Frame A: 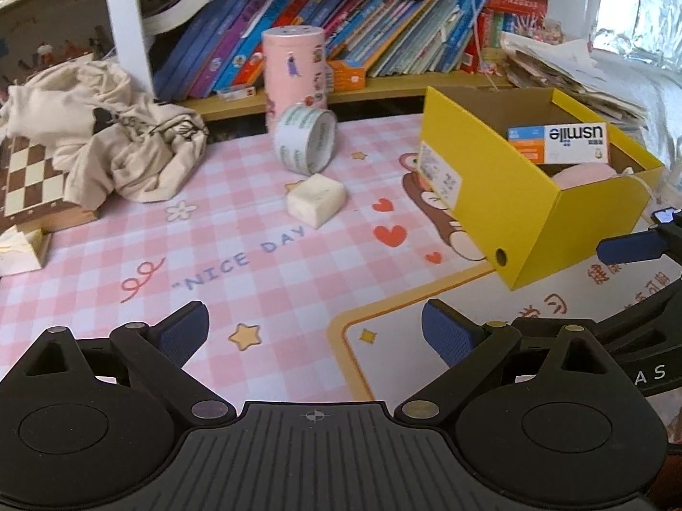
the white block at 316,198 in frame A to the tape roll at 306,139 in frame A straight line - 72 millimetres.
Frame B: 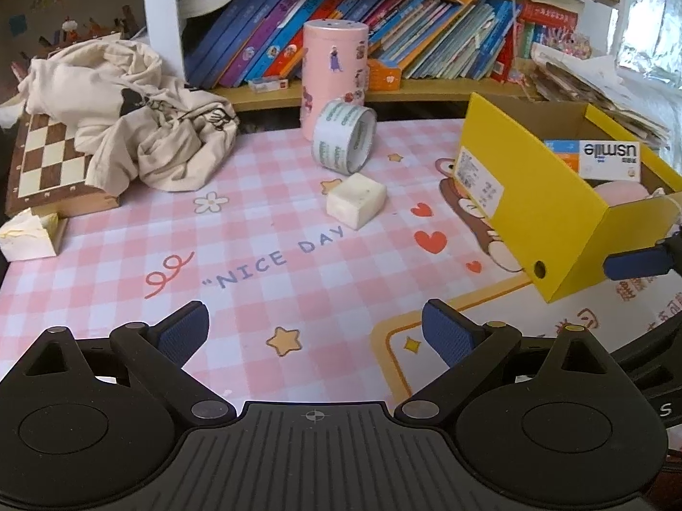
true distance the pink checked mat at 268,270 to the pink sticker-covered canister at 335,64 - 258 millimetres.
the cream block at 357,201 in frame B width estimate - 58 millimetres.
